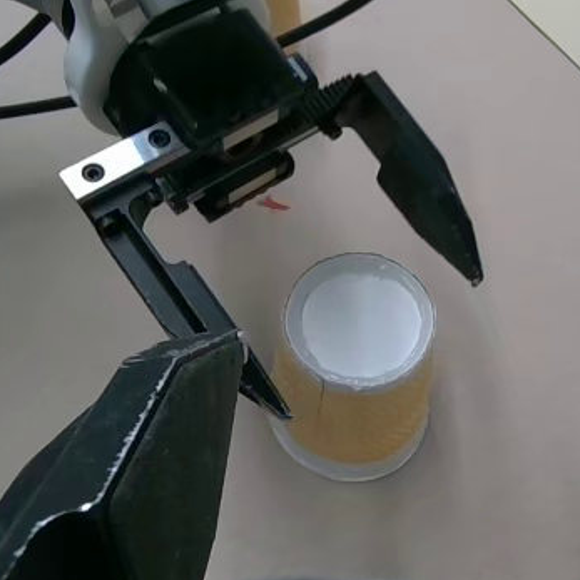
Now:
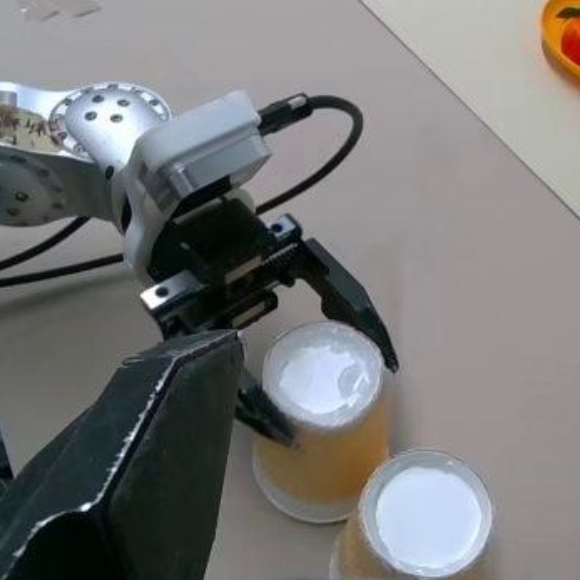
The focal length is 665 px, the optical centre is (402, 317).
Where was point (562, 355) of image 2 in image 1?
[519, 176]
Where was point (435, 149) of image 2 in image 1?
out of view
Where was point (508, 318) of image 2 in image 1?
[460, 137]
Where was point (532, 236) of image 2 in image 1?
[485, 48]
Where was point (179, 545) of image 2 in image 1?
on the gripper
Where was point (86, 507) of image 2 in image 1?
on the gripper
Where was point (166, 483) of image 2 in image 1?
on the gripper
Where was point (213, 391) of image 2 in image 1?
on the gripper
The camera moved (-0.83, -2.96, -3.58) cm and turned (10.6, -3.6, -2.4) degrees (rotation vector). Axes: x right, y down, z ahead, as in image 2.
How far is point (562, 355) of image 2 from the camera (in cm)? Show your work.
Same point in image 1: (519, 176)
Lens distortion: small
Corrected for the turn = (519, 176) rotated by (-10.6, 3.6, 2.4) degrees = (563, 306)
Disparity in y = 306 - 355 = -49 px
Pixels from centre = 306 - 317 = -11 px
Depth = (focal length * move down - pixels from centre * move ahead) / disparity = (665 * (-2.96) - (-11) * (-3.58)) / (-49) = (-1968.4 - 39.38) / (-49) = -2007.78 / (-49) = 41.0 cm
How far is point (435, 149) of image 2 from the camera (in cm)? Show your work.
Same point in image 1: out of view, so can't triangulate
Depth: about 51.4 cm
